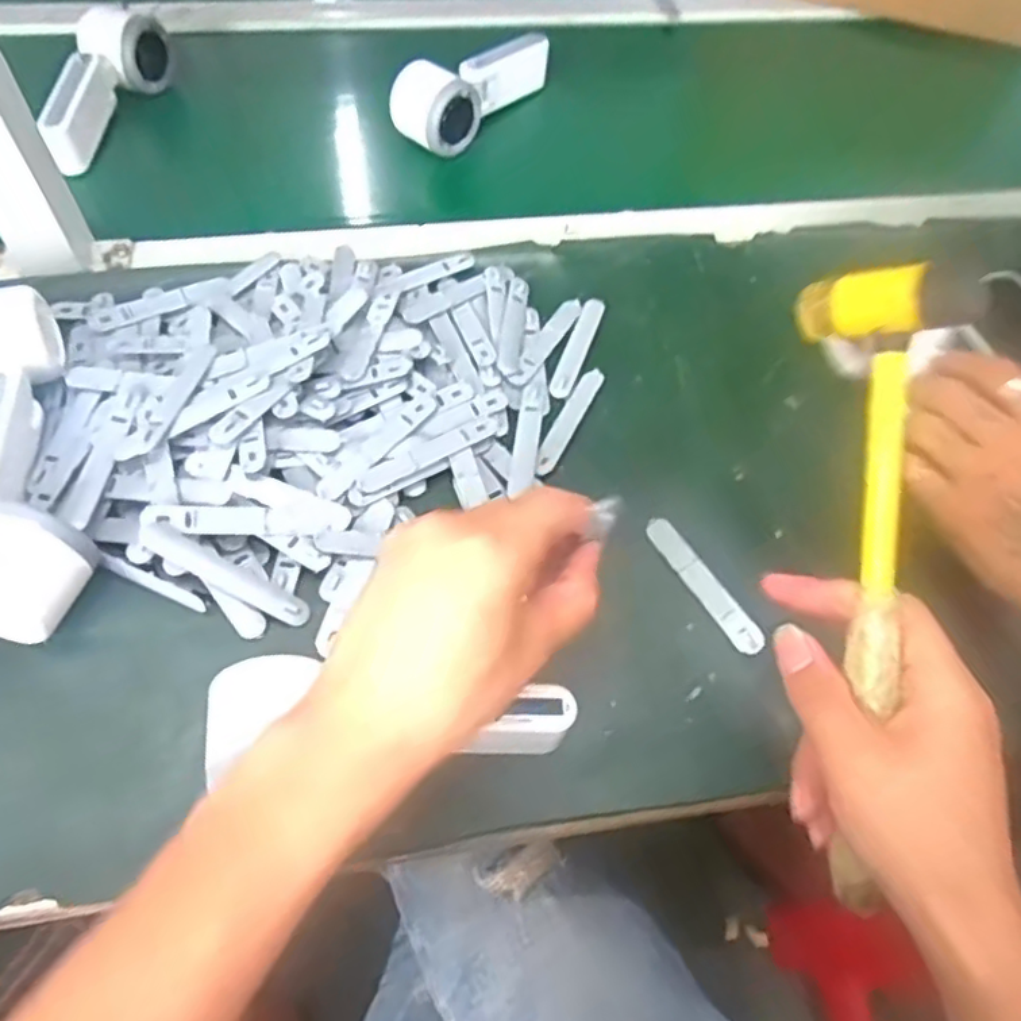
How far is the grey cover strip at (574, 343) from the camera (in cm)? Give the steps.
Edges: (597, 299), (555, 399)
Actual size: about 7.5 cm
Size in the image = sqrt((597 - 555)^2 + (399 - 299)^2) = 108 px
Focal length: about 780 px
Distance = focal length * actual size / size in the image = 780 * 7.5 / 108 = 54.2 cm
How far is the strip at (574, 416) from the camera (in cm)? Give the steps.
Edges: (597, 369), (537, 475)
Actual size: about 8.0 cm
Size in the image = sqrt((597 - 537)^2 + (475 - 369)^2) = 122 px
Distance = focal length * actual size / size in the image = 780 * 8.0 / 122 = 51.1 cm
